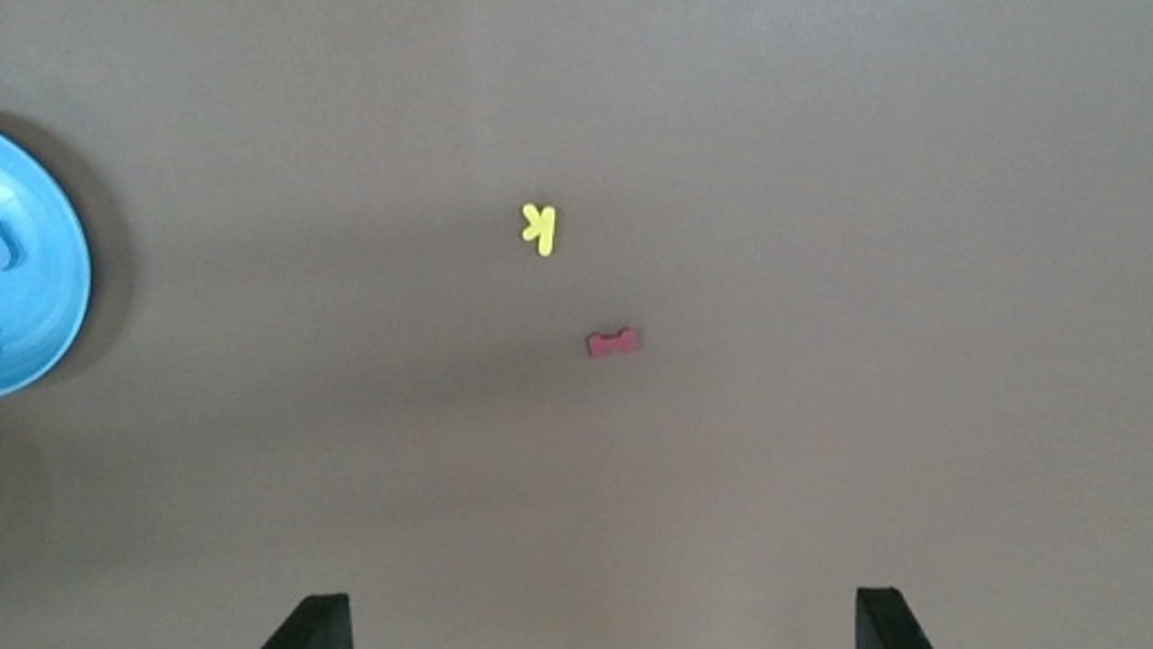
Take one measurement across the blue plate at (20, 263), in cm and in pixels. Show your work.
Real size ≈ 16.3 cm
Edge pixels: (19, 149), (19, 387)
Apparent size = 387 - 149 = 238 px
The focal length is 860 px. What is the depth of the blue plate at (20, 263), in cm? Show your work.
Depth = focal length * real size / apparent size = 860 * 16.3 / 238 = 58.9 cm
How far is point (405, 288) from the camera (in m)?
0.602
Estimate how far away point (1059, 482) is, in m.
0.656
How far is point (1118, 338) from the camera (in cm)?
62.9
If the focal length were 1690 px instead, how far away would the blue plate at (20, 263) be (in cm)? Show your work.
Depth = focal length * real size / apparent size = 1690 * 16.3 / 238 = 115.7 cm
